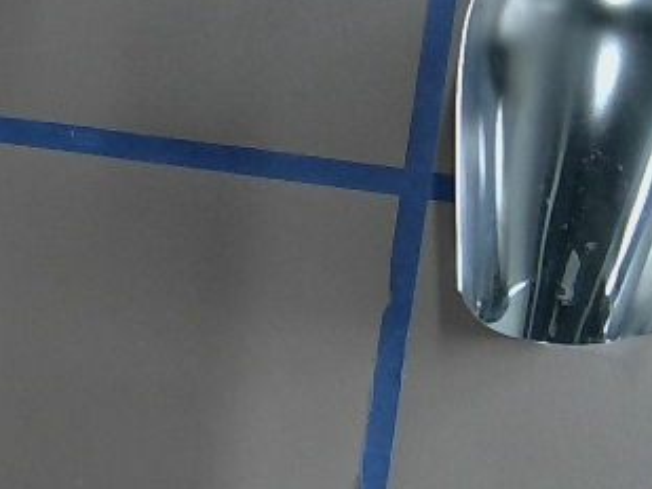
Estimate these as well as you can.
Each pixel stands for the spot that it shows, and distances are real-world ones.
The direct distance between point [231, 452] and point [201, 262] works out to 7 cm.
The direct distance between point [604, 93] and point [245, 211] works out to 13 cm.
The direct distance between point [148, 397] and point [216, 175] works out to 8 cm.
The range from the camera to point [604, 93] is 34 cm.
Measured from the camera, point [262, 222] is 36 cm away.
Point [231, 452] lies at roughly 35 cm from the camera.
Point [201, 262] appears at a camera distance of 35 cm.
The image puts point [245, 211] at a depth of 36 cm.
